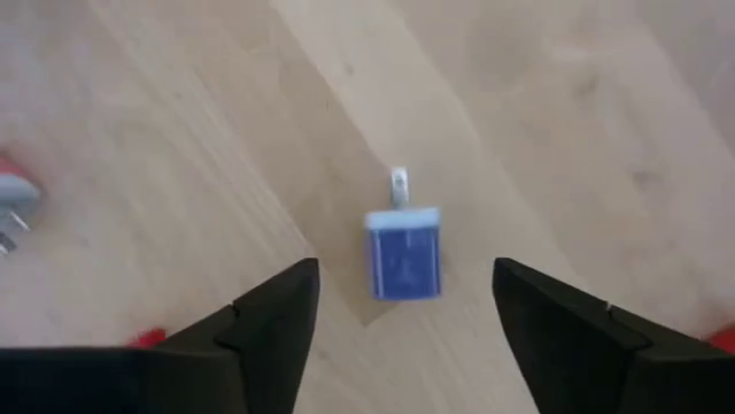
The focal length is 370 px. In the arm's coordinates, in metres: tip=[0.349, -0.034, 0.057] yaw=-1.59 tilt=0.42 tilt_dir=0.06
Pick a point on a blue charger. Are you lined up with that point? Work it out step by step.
Blue charger: at (403, 253)
Where the gripper would land: (399, 262)
Gap right in the image ≈ 0.002 m
Gap up in the image ≈ 0.003 m
Image right, in the arm's axes = (cos(yaw), sin(yaw)) = (cos(-1.59), sin(-1.59)) = (-0.019, -1.000)
Image up, in the arm's axes = (-sin(yaw), cos(yaw)) = (1.000, -0.019)
Move = gap right × image right + gap up × image up = 0.002 × (-0.019, -1.000) + 0.003 × (1.000, -0.019) = (0.003, -0.002) m
Goal = tip + move = (0.349, -0.034) + (0.003, -0.002) = (0.352, -0.036) m
Distance to move = √(0.003² + (-0.002)²) = 0.004 m
Lined up (within 0.02 m)? 0.004 < 0.02, so yes
